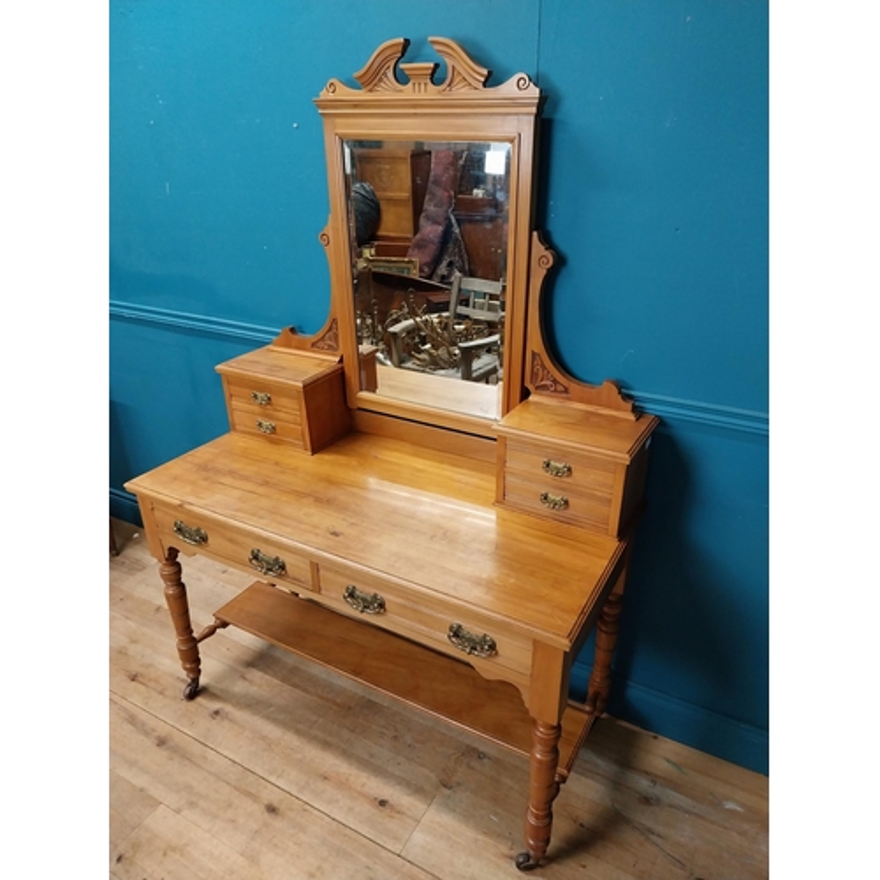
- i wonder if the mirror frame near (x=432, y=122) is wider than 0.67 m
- no
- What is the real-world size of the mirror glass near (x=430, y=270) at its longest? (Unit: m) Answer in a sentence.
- The physical length of the mirror glass near (x=430, y=270) comes to roughly 0.59 m.
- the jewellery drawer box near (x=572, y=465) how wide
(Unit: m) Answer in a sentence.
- The real width of the jewellery drawer box near (x=572, y=465) is roughly 0.24 m.
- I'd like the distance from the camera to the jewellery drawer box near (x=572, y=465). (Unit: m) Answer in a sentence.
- Looking through the camera, the jewellery drawer box near (x=572, y=465) is about 1.74 m away.
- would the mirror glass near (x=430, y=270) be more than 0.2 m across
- yes
